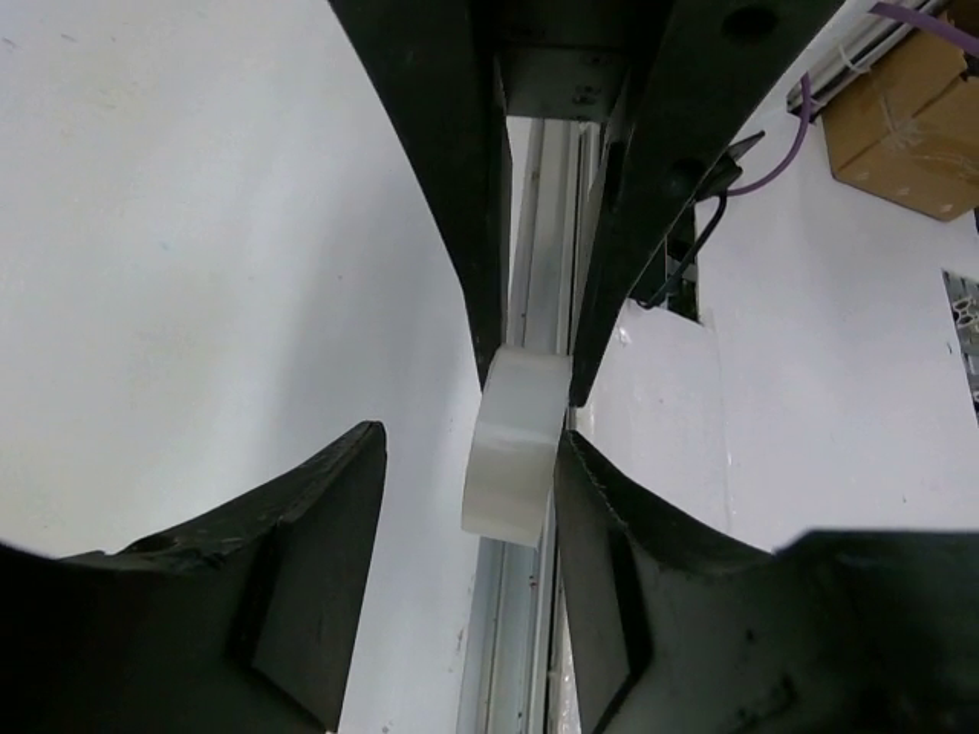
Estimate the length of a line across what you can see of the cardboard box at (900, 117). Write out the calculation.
Physical size ≈ 19.0 cm
Edge pixels: (900, 45), (900, 205)
Size in the image = 205 - 45 = 160 px
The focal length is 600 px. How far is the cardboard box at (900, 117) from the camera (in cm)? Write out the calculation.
Depth = focal length × physical size / size in the image = 600 × 19.0 / 160 = 71.2 cm
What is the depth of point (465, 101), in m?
0.10
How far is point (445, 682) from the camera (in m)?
0.38
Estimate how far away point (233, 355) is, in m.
0.40
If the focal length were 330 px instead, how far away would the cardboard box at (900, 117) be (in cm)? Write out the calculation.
Depth = focal length × physical size / size in the image = 330 × 19.0 / 160 = 39.2 cm
